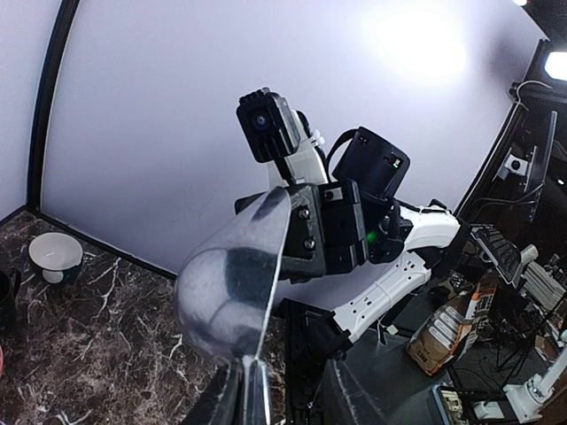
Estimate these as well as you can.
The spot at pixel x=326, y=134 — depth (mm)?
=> 585 mm, roughly.
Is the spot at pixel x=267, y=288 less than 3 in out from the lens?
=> No
